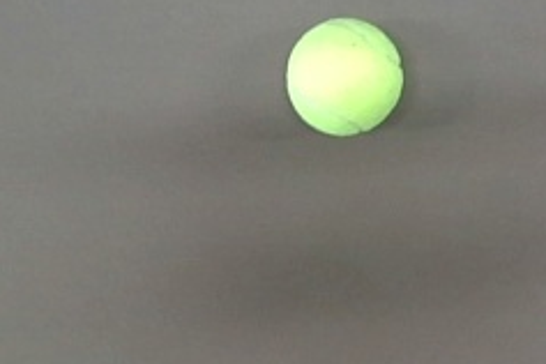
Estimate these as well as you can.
Edge to edge, how wide is the tennis ball? (in centimeters) Roughly is fine. Just the number. 6
